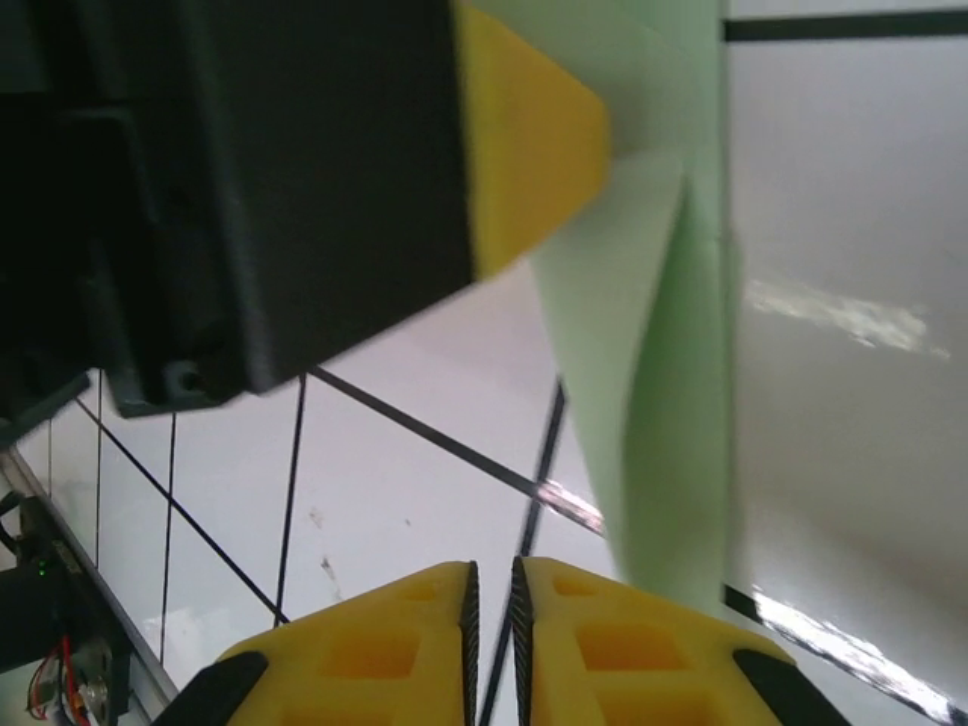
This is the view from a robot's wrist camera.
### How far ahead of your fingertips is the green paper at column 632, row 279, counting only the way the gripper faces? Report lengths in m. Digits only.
0.050

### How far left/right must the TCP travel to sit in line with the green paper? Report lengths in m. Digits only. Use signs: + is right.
+0.028

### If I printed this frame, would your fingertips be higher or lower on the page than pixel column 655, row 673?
higher

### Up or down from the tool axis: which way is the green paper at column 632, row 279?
up

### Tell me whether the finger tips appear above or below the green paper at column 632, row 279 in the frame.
below

